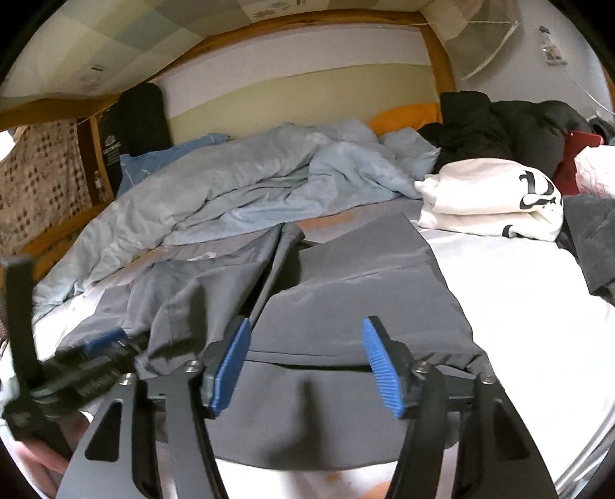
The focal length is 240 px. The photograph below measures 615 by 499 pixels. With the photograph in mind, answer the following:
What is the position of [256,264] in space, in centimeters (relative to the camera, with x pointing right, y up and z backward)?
(-5.3, -0.7, -24.6)

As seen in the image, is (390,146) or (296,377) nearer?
(296,377)

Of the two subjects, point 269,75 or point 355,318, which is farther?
point 269,75

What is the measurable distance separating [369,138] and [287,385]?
0.845 meters

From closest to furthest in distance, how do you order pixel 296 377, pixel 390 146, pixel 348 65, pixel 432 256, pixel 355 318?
pixel 296 377
pixel 355 318
pixel 432 256
pixel 390 146
pixel 348 65

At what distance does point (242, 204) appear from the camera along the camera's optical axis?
2.301ft

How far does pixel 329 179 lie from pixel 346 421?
0.576 metres

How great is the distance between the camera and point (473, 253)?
0.273 m

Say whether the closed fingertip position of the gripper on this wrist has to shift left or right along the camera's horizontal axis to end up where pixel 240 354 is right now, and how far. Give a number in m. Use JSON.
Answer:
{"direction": "left", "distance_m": 0.030}

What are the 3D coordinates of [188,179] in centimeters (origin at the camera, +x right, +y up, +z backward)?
(-40.8, 27.4, -70.8)

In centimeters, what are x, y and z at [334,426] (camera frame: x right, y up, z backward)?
(1.9, -11.4, -12.9)

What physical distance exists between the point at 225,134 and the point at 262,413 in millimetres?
1182

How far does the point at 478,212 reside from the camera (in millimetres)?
297

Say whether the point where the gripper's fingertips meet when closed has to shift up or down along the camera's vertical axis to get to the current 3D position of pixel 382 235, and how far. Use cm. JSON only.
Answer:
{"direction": "up", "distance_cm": 6.5}

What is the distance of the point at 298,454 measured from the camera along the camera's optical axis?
4.57 inches

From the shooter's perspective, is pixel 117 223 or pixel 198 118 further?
pixel 198 118

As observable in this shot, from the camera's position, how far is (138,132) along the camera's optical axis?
0.900 m

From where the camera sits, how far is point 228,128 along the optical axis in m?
0.995

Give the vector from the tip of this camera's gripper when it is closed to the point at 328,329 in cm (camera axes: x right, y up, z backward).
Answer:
(1.6, -2.2, -5.7)

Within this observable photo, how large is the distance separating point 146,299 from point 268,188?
569 millimetres

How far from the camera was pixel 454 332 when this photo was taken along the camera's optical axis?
147mm

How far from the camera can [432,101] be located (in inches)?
36.05

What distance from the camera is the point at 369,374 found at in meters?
0.156

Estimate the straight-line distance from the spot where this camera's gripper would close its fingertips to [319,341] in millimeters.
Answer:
57

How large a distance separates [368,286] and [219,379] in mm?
170

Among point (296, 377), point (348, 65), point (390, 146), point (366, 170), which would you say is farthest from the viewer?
point (348, 65)

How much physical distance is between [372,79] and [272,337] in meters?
1.234
